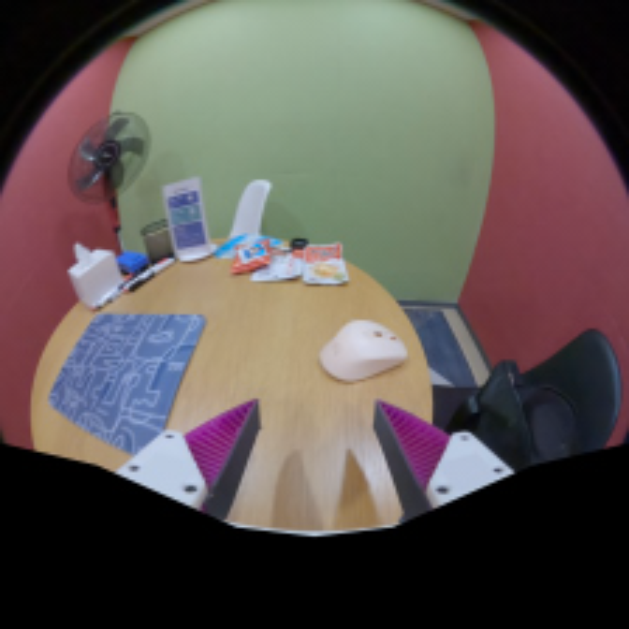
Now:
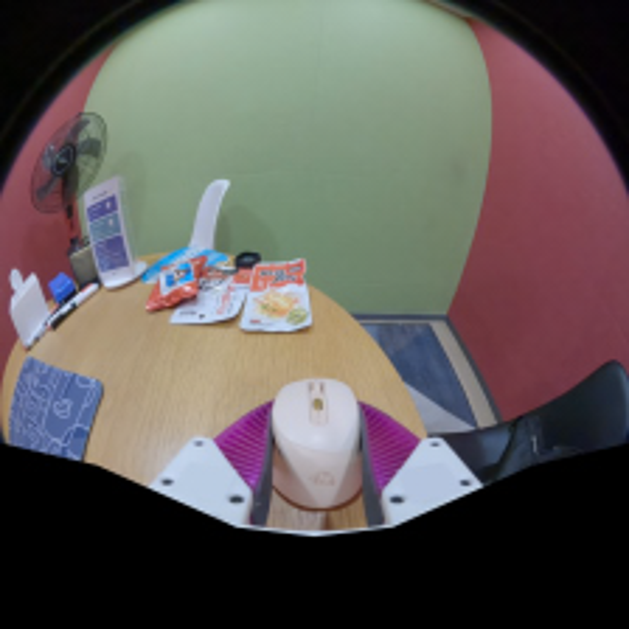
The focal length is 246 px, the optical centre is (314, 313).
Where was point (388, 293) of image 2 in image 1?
[404, 280]
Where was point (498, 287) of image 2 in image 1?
[500, 276]
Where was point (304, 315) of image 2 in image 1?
[344, 276]
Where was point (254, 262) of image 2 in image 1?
[304, 245]
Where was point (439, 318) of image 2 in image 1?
[450, 306]
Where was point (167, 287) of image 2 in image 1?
[246, 258]
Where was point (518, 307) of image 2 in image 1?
[517, 293]
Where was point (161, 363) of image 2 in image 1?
[252, 302]
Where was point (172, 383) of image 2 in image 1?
[264, 311]
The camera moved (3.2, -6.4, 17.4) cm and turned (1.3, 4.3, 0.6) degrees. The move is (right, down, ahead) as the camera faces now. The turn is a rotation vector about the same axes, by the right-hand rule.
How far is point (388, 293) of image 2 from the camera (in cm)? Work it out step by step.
In image 1: (404, 280)
Lens distortion: small
With the camera's turn undone = (404, 280) rotated by (-1.3, -4.3, -0.6) degrees = (383, 286)
Shift in y = 286 - 293 = -7 px, too small to triangulate
Estimated depth ≈ 135.5 cm
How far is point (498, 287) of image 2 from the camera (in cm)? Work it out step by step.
In image 1: (500, 276)
Lens distortion: too large to triangulate
Estimated depth ≈ 97.6 cm
